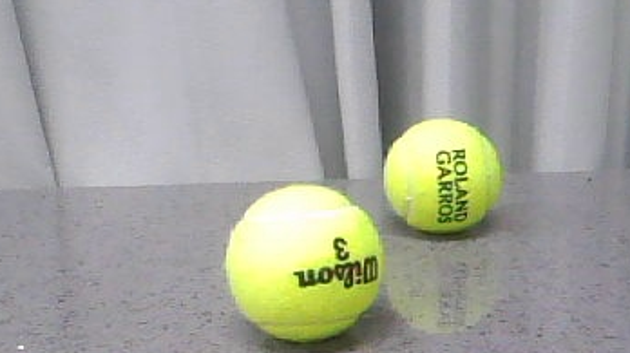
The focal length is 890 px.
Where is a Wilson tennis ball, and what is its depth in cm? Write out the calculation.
Location: (305, 254)
Edge pixels: (256, 323), (352, 203)
Span in pixels = sqrt((352 - 256)**2 + (323 - 203)**2) = 154 px
Real span ~ 6.5 cm
Distance = focal length * real span / span in pixels = 890 * 6.5 / 154 = 37.6 cm
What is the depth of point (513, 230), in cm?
52.8
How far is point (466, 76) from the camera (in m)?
0.64
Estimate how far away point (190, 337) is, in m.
0.40
